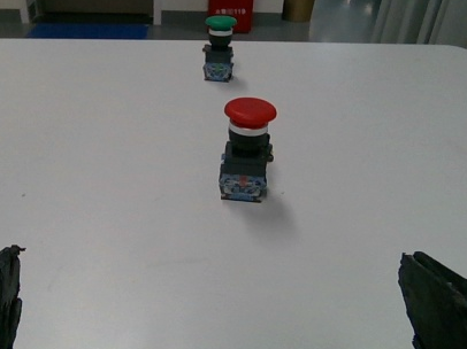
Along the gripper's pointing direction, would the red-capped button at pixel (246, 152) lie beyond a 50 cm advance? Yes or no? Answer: No
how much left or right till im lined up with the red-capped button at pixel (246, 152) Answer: Right by 51 mm
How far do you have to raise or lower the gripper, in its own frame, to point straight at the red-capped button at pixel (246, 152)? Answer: Down by 94 mm
